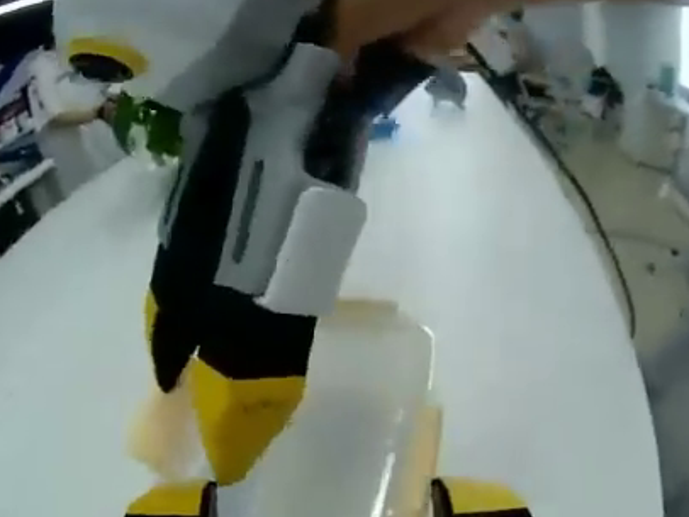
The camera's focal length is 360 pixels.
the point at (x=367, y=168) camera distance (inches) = 21.3
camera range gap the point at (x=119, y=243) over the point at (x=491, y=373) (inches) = 9.9
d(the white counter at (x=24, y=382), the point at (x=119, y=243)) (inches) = 10.4
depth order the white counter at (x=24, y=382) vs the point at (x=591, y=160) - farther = point at (x=591, y=160)
